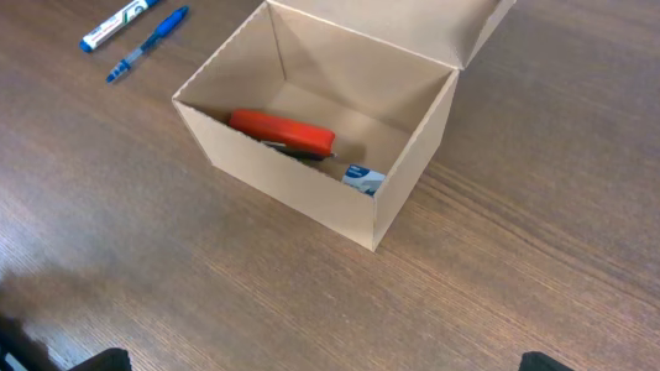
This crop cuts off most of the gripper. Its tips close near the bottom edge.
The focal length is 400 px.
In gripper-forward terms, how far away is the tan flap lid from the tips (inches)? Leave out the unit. 12.0
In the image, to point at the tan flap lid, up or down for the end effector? up
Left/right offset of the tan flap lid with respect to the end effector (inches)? 3.8 to the right
